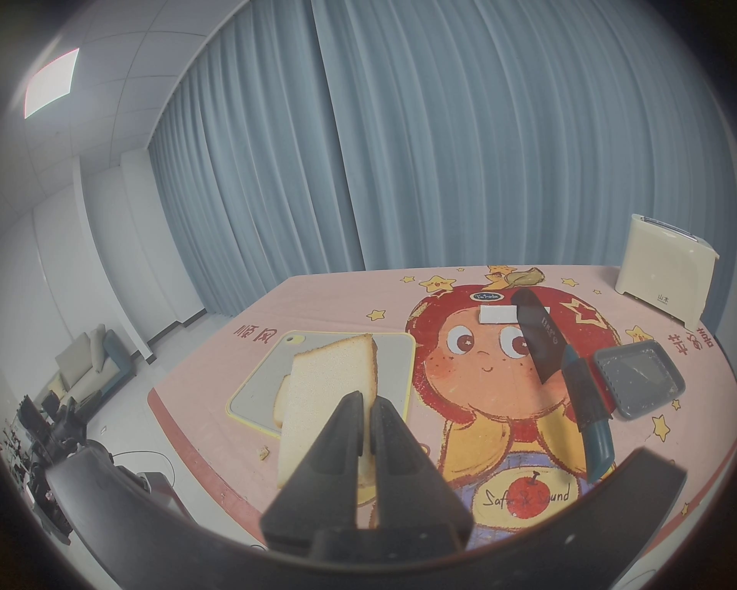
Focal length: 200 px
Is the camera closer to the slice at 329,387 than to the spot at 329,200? Yes.
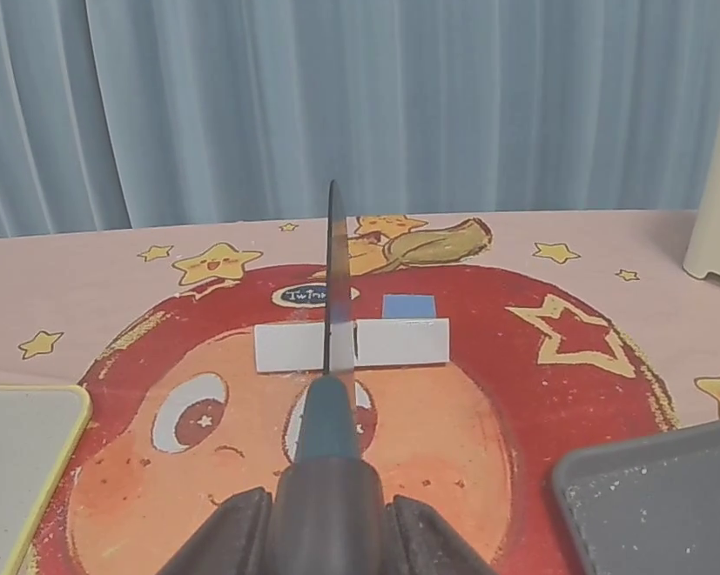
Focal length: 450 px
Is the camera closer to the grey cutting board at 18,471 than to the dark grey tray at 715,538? No.
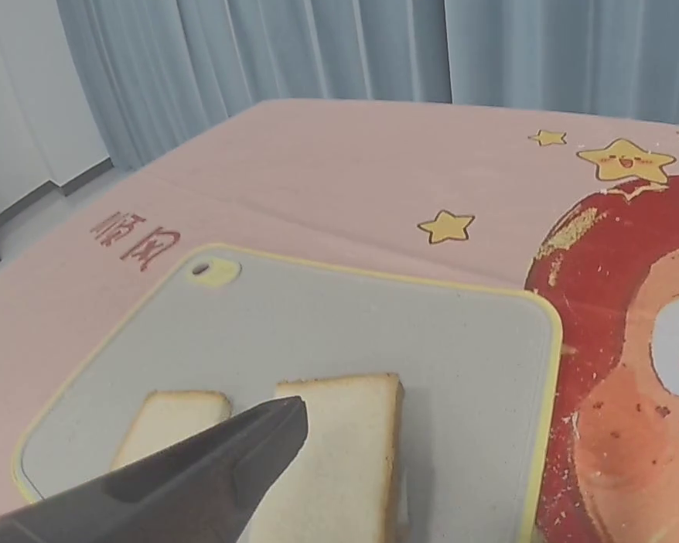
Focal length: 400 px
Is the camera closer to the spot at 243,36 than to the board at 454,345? No.
